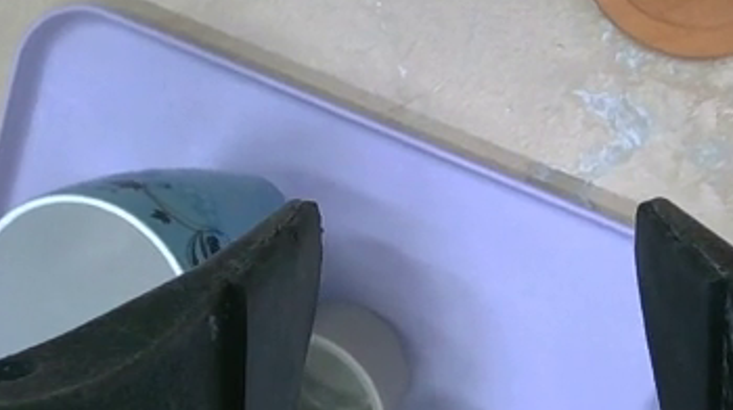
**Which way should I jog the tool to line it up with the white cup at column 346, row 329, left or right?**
left

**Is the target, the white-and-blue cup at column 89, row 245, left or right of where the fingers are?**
left

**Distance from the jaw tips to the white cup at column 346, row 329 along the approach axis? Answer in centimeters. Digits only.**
5.5

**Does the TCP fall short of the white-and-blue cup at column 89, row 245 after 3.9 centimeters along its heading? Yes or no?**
yes

